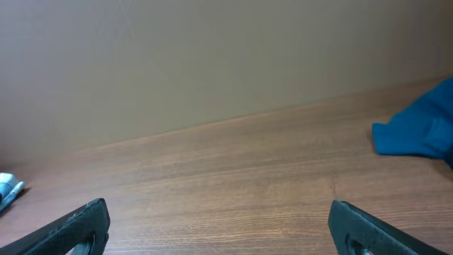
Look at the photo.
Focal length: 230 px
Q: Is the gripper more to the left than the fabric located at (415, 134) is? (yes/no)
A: yes
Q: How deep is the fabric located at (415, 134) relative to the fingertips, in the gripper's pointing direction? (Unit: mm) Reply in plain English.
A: 260 mm forward.
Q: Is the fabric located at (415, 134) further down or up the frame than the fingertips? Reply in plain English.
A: The fabric located at (415, 134) is further up in the frame.
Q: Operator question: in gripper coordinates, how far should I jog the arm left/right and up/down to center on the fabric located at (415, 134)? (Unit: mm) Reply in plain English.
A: Go 308 mm right and 94 mm down.
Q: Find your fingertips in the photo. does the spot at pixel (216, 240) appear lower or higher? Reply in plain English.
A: The spot at pixel (216, 240) is lower in the photo.
